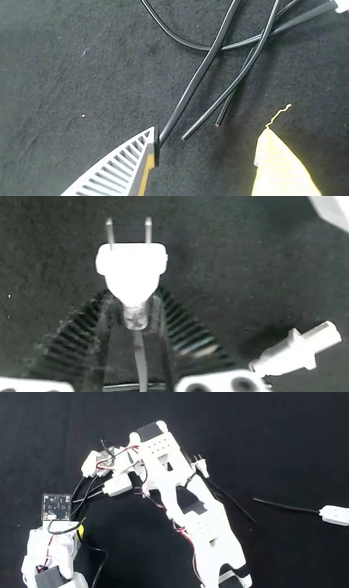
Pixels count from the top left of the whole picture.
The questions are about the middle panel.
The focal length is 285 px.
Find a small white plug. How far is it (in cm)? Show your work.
Pixel: (295, 347)
Endpoints: (269, 375), (333, 324)
Apparent span = sqrt((333 - 269)**2 + (375 - 324)**2) = 82 px
Physical span ~ 4.5 cm
Depth = focal length * physical span / apparent span = 285 * 4.5 / 82 = 15.6 cm
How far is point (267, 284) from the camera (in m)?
0.142
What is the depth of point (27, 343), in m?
0.180
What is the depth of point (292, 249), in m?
0.131
